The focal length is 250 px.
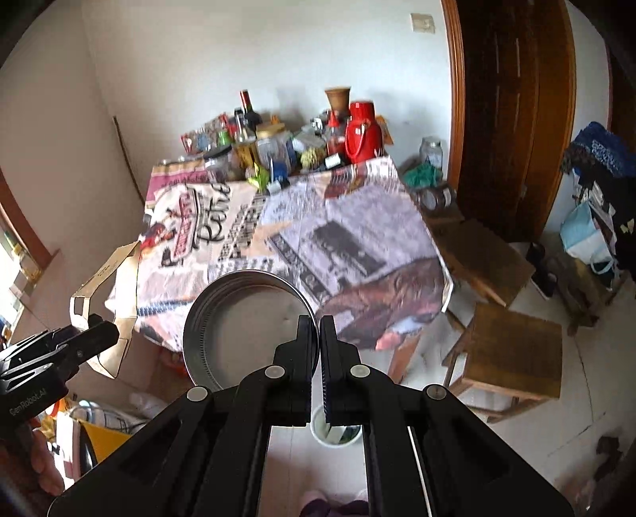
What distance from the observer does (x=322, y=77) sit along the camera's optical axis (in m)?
0.731

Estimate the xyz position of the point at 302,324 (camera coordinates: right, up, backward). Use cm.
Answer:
(-0.4, -2.9, -11.2)

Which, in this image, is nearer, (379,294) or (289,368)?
(289,368)

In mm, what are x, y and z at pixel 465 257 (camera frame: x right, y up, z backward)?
(529, 20, -714)

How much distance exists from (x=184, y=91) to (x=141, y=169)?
18.98 inches

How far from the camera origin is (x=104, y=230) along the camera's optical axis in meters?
0.817

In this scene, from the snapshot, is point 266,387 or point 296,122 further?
point 296,122

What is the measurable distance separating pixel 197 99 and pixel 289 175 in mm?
590

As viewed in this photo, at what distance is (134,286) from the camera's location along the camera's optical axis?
0.569 ft

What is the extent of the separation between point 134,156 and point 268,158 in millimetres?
849

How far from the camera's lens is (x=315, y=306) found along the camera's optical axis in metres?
0.384

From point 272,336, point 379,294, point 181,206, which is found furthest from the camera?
point 181,206

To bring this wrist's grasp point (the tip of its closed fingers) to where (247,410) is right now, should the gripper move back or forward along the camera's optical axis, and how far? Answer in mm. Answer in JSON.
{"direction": "back", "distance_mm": 70}

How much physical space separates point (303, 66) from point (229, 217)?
0.655 metres

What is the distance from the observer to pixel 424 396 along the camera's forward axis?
0.212 ft

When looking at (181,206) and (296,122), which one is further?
(296,122)

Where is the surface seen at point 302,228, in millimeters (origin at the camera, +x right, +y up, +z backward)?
(-16, 74, -514)

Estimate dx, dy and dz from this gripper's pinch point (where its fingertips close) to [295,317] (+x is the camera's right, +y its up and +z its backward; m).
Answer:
(-0.009, 0.007, -0.001)

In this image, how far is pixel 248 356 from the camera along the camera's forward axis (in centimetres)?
12.7

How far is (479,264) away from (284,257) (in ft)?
2.161

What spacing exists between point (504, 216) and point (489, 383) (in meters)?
1.641

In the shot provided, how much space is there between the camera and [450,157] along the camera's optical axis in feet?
2.983

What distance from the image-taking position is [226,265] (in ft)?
1.576

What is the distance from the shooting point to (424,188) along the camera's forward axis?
82.7cm

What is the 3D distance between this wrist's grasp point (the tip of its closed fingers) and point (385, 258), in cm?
31.2

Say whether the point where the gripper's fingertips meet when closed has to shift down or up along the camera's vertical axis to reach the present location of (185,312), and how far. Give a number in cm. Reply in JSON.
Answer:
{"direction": "down", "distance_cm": 6.0}

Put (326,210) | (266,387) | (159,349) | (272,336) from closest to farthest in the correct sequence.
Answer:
(266,387), (272,336), (326,210), (159,349)
